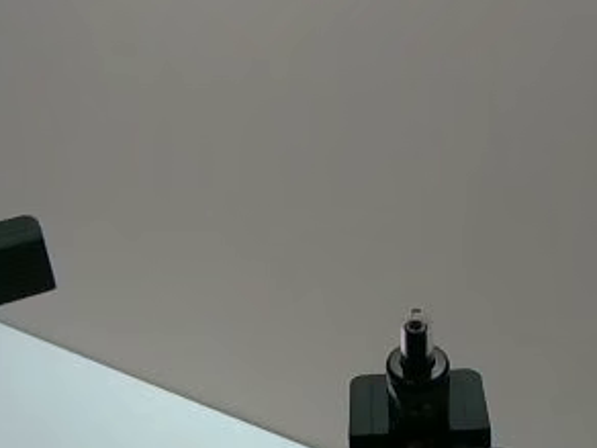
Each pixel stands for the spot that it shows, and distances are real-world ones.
The distance separating the point at (x=324, y=152) and the point at (x=528, y=307) is roughly 6.5 inches.
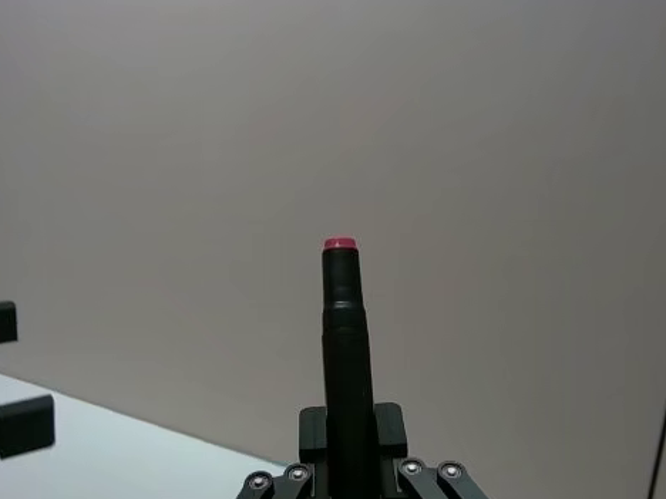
The distance separating the point at (x=106, y=41) and the point at (x=161, y=240) is roughly 8.1 inches.
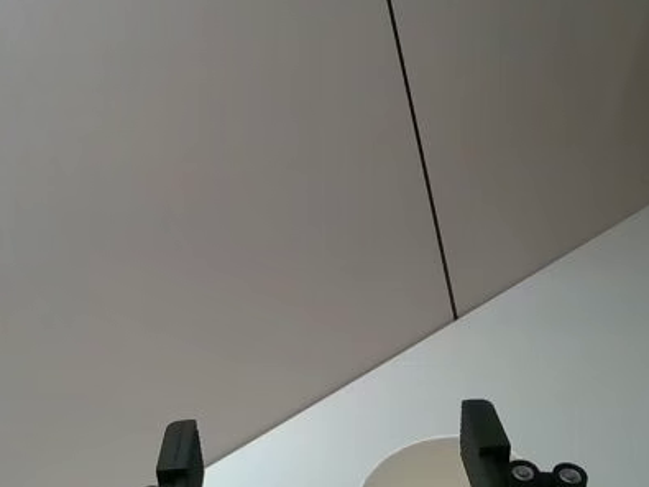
The distance separating the point at (x=206, y=134) and the point at (x=214, y=366) is roughly 7.8 inches.
